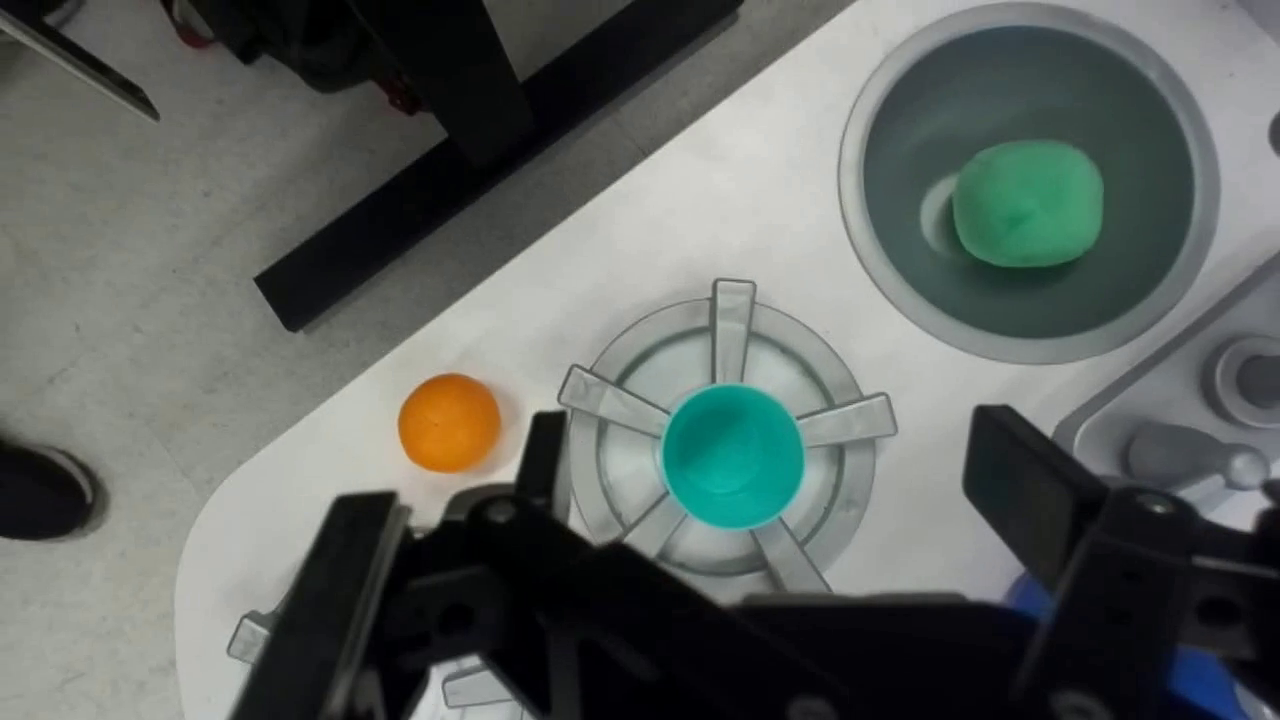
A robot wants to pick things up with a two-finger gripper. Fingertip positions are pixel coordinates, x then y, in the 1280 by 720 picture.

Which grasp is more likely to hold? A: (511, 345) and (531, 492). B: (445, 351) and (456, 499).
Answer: B

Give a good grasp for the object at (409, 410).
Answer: [[458, 495], [463, 351]]

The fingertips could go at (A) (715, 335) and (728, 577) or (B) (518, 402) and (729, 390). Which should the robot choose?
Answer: A

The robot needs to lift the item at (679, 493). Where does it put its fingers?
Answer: [[677, 538], [778, 372]]

